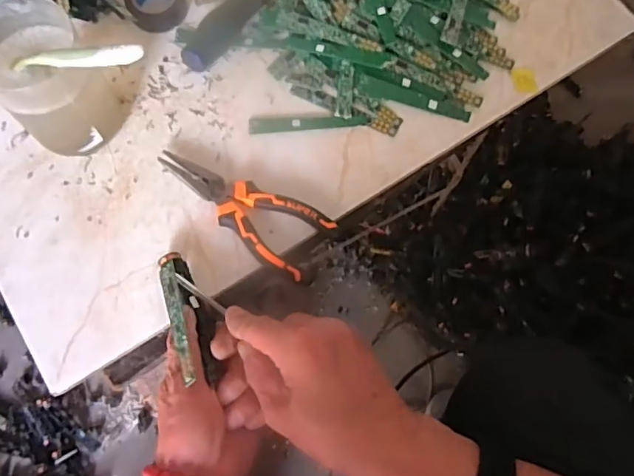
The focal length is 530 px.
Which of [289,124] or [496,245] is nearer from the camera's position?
[289,124]

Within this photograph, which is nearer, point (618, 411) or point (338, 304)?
point (618, 411)

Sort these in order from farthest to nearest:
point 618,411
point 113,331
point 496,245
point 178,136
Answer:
point 496,245 > point 178,136 > point 113,331 > point 618,411

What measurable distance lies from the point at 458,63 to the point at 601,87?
611 millimetres

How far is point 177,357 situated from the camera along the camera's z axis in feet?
1.147

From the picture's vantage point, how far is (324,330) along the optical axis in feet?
1.023

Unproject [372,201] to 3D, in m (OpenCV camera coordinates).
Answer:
(0.046, -0.030, 0.440)

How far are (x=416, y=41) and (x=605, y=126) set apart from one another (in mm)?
604

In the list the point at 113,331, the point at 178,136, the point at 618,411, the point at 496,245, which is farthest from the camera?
the point at 496,245

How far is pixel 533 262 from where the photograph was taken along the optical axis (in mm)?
770

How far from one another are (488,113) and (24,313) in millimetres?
405

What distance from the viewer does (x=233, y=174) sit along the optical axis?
1.416 feet

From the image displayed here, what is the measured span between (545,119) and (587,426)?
66.9cm

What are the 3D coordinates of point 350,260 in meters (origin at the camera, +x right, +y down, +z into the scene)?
(0.055, 0.037, 0.863)

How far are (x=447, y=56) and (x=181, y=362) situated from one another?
336mm

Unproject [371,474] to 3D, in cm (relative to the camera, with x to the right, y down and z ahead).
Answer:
(2.9, 12.8, 28.8)

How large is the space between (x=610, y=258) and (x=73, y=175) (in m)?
0.687

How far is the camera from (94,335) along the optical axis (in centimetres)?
39.2

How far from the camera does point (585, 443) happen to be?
34.7cm

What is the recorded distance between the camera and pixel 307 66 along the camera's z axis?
0.462 m

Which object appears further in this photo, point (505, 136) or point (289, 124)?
point (505, 136)

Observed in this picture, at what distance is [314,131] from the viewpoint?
44.7 centimetres

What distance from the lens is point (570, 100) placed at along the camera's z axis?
0.936 metres
